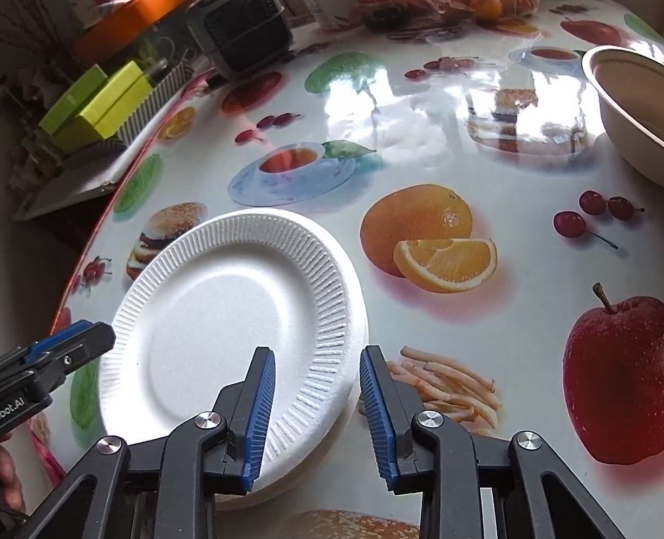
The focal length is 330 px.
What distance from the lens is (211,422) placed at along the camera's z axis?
7.4 centimetres

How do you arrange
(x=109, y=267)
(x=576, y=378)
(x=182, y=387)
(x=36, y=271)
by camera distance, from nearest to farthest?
1. (x=576, y=378)
2. (x=182, y=387)
3. (x=109, y=267)
4. (x=36, y=271)

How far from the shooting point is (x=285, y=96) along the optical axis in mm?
318

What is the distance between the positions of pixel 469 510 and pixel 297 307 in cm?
13.8

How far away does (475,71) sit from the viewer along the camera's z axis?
0.24 meters

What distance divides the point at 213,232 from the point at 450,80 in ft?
0.76

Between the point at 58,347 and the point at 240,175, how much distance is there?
0.20m

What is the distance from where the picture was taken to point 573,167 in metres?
0.17

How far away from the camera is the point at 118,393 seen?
0.17 metres

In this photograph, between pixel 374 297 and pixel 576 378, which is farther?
pixel 374 297

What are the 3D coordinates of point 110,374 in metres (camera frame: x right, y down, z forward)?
(-0.141, 0.067, 0.172)

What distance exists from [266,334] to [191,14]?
0.39 meters

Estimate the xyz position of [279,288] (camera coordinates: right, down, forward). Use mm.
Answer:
(-29, 10, 185)

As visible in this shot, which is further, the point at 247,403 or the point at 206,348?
the point at 206,348

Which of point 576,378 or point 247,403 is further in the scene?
point 576,378

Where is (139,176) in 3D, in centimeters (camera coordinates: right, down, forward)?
(-23.6, -11.6, 35.3)

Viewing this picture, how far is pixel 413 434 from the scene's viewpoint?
0.07m

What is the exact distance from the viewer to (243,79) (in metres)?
0.39

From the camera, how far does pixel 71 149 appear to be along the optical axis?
0.53 meters

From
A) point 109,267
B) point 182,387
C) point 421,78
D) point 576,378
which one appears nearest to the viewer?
point 576,378

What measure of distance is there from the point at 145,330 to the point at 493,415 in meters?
0.21

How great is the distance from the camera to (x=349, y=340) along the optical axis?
14.5cm

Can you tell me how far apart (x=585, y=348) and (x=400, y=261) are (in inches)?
4.28
